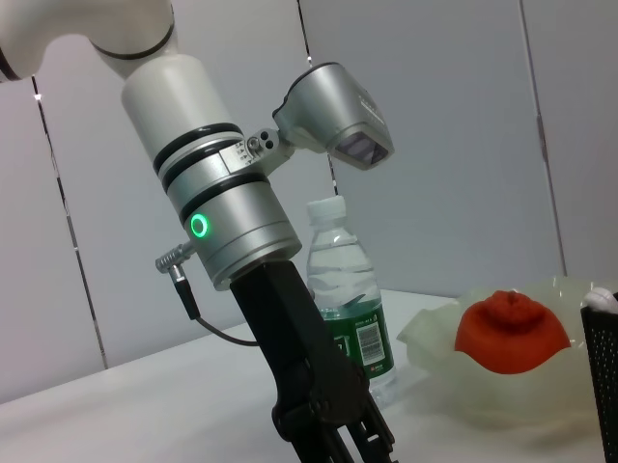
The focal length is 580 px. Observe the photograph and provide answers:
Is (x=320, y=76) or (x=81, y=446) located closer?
(x=320, y=76)

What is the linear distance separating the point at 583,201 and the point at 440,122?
208 millimetres

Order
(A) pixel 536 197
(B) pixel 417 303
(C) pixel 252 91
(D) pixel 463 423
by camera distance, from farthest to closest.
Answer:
(C) pixel 252 91, (B) pixel 417 303, (A) pixel 536 197, (D) pixel 463 423

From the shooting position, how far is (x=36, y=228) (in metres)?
0.779

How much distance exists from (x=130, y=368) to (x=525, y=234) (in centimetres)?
52.5

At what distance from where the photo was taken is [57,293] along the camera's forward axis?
79.1 cm

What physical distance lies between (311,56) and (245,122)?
0.155 meters

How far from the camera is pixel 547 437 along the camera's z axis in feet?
1.283

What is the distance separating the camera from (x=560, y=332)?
461 mm

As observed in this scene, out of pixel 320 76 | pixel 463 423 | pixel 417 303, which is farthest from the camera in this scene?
pixel 417 303

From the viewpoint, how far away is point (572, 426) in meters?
0.399

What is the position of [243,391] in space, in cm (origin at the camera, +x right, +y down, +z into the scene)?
(-7.4, 16.3, 60.2)

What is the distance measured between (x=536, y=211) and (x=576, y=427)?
0.298 meters

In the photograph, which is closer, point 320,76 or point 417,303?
point 320,76

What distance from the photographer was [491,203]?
69.2 centimetres

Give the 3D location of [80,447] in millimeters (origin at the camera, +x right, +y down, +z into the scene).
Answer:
(-215, 197, 542)

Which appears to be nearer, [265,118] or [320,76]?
[320,76]

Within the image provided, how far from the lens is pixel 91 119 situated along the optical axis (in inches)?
31.83

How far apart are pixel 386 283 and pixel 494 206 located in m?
0.267

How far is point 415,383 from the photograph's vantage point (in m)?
0.529

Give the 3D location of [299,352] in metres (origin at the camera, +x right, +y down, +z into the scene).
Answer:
(-0.009, 0.067, 0.327)

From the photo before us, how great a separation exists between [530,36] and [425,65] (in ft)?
0.518

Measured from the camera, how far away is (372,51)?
81.0cm
